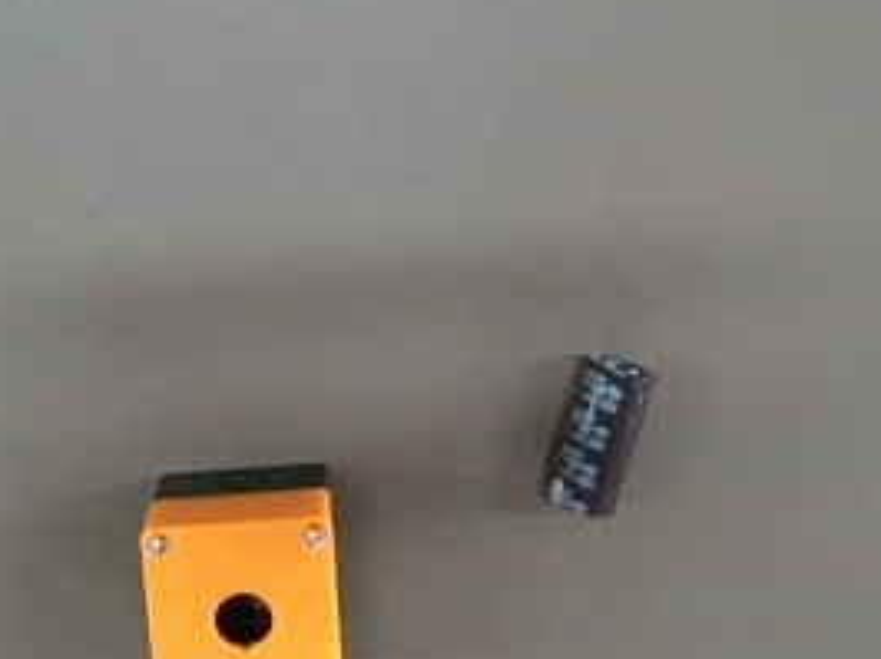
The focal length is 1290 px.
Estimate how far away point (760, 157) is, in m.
0.526
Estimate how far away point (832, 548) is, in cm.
55.9
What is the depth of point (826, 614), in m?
0.565
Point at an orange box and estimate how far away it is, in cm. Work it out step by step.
Pixel: (236, 544)
Endpoints: (147, 598), (335, 586)
Size in pixels = sqrt((335 - 147)^2 + (598 - 586)^2) = 188 px
True size: about 7.1 cm
Distance = focal length * true size / size in pixels = 1290 * 7.1 / 188 = 48.7 cm
